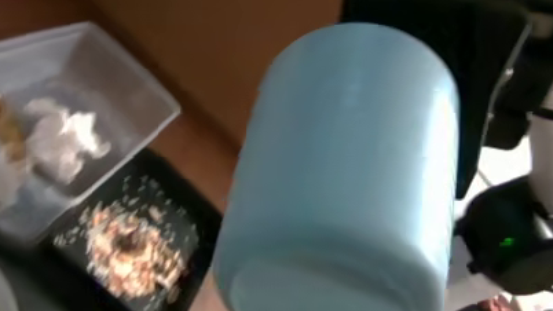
What's the z-distance of the point at (15, 112) from the camera, in millimeters? Answer in a sentence.
Answer: It's about 592 mm away.
hey which is further back, the point at (113, 51) or the point at (40, 149)
Tell me briefly.
Answer: The point at (113, 51), by depth.
The point at (190, 83): less than 400 mm from camera? Return a boolean.
Answer: False
Estimate the depth separation of the point at (533, 219) relative to the point at (484, 39). Use millimeters. Tell me briefly.
Answer: Looks like 226 mm.
In this picture, how far from the camera is the point at (453, 35), in millimeters? Answer in a sentence.
Answer: Its depth is about 176 mm.
